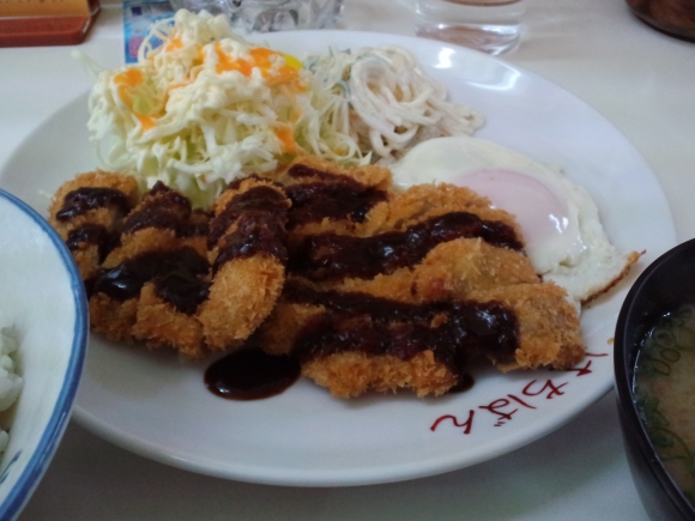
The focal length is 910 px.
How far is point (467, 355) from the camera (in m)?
0.29
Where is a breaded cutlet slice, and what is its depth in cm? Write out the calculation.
Pixel: (400, 343)
Endpoints: (295, 350), (515, 335)
Size in the image = √((515 − 295)² + (350 − 335)²) = 221 px
Physical size ≈ 7.0 cm
Distance from the camera = focal length × physical size / size in the image = 910 × 7.0 / 221 = 28.8 cm
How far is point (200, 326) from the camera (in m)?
0.29
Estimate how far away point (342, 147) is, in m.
0.40
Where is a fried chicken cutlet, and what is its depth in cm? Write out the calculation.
Pixel: (417, 276)
Endpoints: (273, 312), (558, 288)
Size in the image = √((558 − 273)² + (312 − 288)²) = 286 px
Physical size ≈ 9.6 cm
Distance from the camera = focal length × physical size / size in the image = 910 × 9.6 / 286 = 30.5 cm
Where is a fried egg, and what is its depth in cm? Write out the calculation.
Pixel: (532, 206)
Endpoints: (424, 141), (623, 273)
Size in the image = √((623 − 424)² + (273 − 141)²) = 239 px
Physical size ≈ 9.2 cm
Distance from the camera = focal length × physical size / size in the image = 910 × 9.2 / 239 = 35.0 cm
